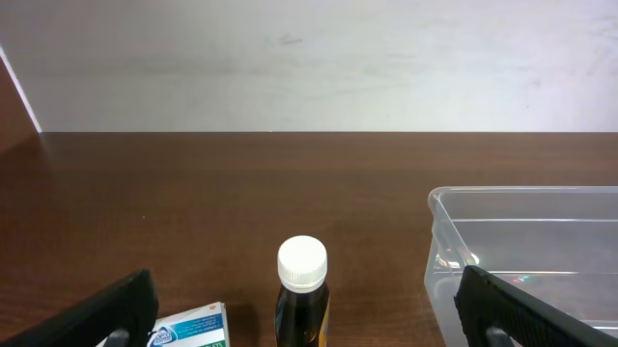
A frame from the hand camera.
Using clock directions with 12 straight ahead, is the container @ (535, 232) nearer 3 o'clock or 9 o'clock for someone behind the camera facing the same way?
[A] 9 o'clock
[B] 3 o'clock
[B] 3 o'clock
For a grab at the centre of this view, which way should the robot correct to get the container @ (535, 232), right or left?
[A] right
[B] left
[A] right
